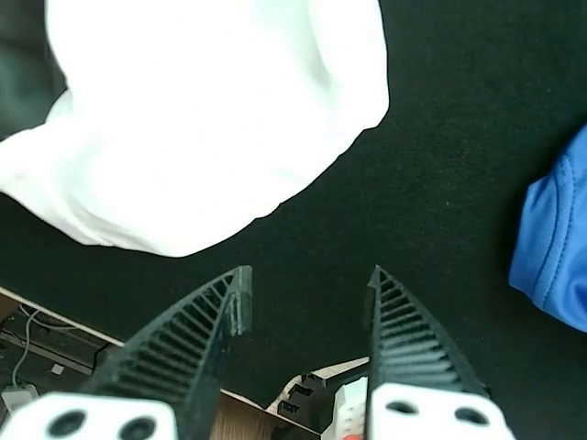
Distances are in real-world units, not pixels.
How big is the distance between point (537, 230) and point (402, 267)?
0.242 ft

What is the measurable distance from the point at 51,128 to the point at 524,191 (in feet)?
0.78

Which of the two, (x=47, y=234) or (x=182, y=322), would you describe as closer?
(x=182, y=322)

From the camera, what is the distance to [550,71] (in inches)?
7.78

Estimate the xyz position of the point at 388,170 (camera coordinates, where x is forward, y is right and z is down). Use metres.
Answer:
(0.227, 0.057, -0.024)

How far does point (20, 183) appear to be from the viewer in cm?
19.3

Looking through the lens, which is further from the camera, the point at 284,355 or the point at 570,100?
the point at 284,355

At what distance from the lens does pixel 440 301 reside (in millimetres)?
262

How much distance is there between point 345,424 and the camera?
11.63 inches

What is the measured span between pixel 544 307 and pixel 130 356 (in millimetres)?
224

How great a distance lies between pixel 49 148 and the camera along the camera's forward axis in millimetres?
188

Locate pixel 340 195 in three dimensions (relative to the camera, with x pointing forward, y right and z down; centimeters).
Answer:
(23.5, 3.2, -1.1)

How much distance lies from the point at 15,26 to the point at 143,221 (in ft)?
0.37

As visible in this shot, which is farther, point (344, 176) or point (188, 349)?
point (344, 176)

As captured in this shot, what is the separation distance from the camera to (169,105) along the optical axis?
0.20 metres

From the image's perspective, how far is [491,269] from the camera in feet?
0.82

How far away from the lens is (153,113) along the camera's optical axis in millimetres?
196

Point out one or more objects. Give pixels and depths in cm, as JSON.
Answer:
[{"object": "white shirt", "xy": [203, 120], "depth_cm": 20.0}]
